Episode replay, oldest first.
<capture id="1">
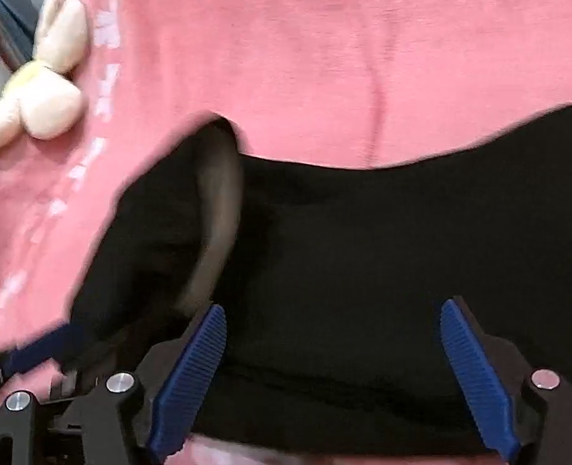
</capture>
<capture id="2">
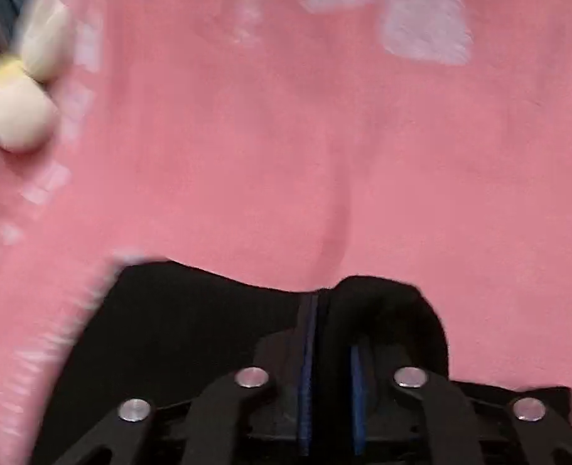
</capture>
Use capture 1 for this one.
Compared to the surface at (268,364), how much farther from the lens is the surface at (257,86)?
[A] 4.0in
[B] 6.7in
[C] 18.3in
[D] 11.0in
D

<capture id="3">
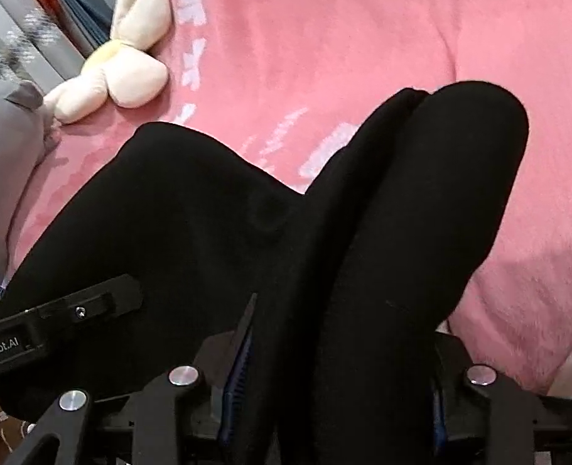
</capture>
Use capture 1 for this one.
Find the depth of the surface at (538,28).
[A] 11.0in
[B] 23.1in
A

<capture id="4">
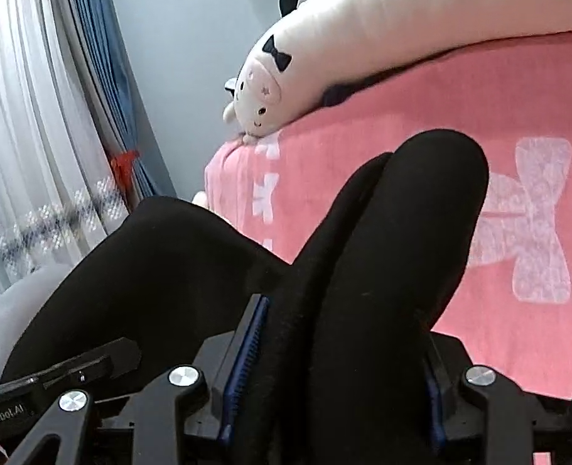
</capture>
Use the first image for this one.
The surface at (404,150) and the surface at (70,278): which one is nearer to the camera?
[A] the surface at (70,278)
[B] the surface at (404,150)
B

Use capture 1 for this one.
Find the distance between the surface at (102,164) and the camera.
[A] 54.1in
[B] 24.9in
B

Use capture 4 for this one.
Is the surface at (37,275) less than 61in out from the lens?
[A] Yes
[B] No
A

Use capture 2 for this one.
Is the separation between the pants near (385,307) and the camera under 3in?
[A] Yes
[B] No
B

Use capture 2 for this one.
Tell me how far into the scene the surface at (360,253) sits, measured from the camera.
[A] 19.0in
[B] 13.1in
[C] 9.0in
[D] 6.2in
B

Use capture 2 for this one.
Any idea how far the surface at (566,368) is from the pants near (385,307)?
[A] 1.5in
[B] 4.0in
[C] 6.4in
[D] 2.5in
C

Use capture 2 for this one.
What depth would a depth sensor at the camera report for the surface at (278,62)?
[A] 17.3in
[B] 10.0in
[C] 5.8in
A

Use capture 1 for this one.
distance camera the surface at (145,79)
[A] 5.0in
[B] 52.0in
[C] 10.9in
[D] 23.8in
D

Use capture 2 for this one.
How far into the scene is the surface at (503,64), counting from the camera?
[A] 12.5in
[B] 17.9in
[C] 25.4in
A

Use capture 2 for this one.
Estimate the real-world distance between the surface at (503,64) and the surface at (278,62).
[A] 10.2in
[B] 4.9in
A

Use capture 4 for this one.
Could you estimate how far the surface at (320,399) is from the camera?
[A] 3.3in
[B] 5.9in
A

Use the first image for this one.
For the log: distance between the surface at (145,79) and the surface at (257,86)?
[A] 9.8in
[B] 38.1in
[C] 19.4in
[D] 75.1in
A

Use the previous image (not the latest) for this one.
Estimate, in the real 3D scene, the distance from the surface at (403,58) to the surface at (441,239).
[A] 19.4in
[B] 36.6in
A

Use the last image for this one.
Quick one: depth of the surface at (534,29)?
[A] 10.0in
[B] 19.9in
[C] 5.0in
B

